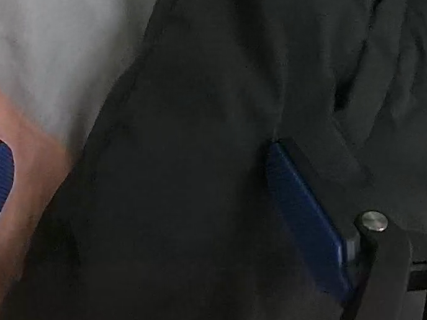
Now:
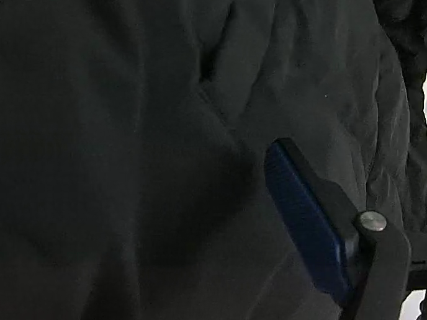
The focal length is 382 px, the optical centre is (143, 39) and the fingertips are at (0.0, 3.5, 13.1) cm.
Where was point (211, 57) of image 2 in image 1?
[345, 89]
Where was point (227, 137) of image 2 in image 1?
[354, 163]
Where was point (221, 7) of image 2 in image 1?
[356, 42]
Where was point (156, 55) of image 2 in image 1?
[294, 85]
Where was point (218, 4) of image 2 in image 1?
[354, 39]
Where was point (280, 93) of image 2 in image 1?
[399, 123]
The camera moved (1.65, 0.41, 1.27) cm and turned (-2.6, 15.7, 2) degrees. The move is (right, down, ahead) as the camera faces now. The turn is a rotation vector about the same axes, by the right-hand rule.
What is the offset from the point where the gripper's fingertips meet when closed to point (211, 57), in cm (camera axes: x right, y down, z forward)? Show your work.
Same point in image 1: (345, 89)
Lens distortion: too large to triangulate
Depth by eye ≈ 13.7 cm
Right of the camera = (x - centre x) × depth / focal length = (211 - 143) × 13.7 / 382 = 2.4 cm
Down from the camera = (y - centre y) × depth / focal length = (57 - 39) × 13.7 / 382 = 0.6 cm
From the fingertips = (right, down, depth) - fingertips = (2.4, 0.6, 13.7) - (0.0, 3.5, 13.1) = (2.4, -2.9, 0.6) cm
Between the fingers? no
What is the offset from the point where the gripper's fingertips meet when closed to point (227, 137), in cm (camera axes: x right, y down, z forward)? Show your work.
Same point in image 1: (354, 163)
Lens distortion: too large to triangulate
Depth by eye ≈ 12.4 cm
Right of the camera = (x - centre x) × depth / focal length = (227 - 143) × 12.4 / 382 = 2.7 cm
Down from the camera = (y - centre y) × depth / focal length = (137 - 39) × 12.4 / 382 = 3.2 cm
From the fingertips = (right, down, depth) - fingertips = (2.7, 3.2, 12.4) - (0.0, 3.5, 13.1) = (2.7, -0.3, -0.7) cm
Between the fingers? maybe
